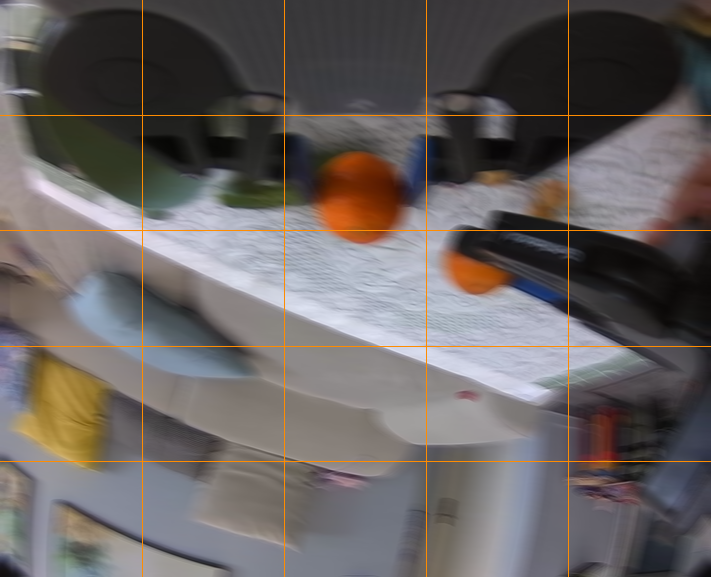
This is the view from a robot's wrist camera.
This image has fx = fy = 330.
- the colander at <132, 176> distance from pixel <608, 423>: 2962 millimeters
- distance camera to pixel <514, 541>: 1603 millimeters
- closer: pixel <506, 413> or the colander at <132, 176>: the colander at <132, 176>
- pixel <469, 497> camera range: 2296 millimeters
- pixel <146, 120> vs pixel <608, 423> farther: pixel <608, 423>
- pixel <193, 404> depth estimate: 1060 millimeters
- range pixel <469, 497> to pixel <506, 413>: 2170 millimeters
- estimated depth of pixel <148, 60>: 38 millimeters
